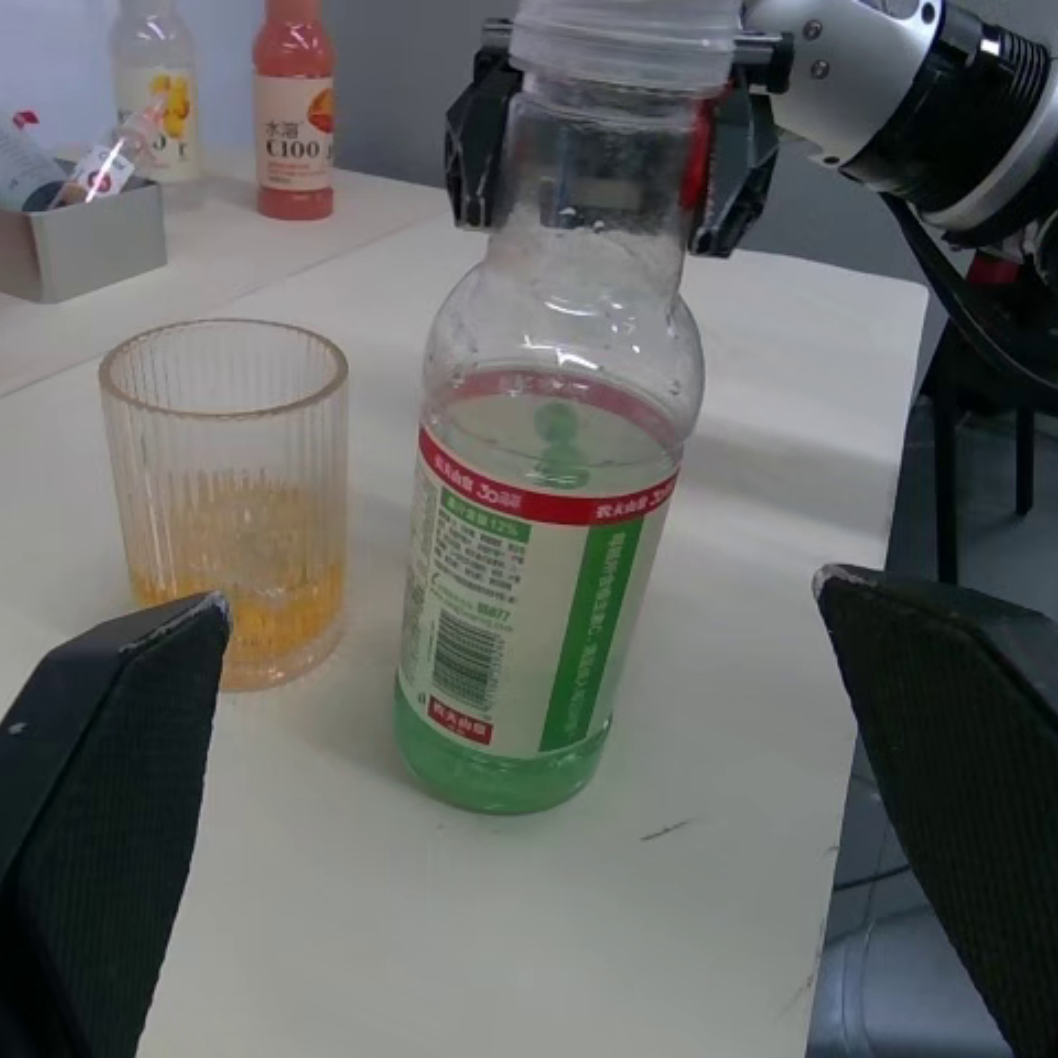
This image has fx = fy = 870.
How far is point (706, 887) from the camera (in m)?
0.217
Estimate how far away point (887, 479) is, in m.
0.409
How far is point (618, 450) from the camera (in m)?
0.188
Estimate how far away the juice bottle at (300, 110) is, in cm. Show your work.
True size ≈ 6.1 cm
Endpoints: (254, 110), (333, 110)
Size in pixels = 333 - 254 = 79 px
Depth = focal length · true size / size in pixels = 870 · 6.1 / 79 = 67.2 cm
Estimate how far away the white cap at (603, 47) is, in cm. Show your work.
True size ≈ 4.1 cm
Endpoints: (512, 47), (732, 47)
Size in pixels = 732 - 512 = 220 px
Depth = focal length · true size / size in pixels = 870 · 4.1 / 220 = 16.2 cm
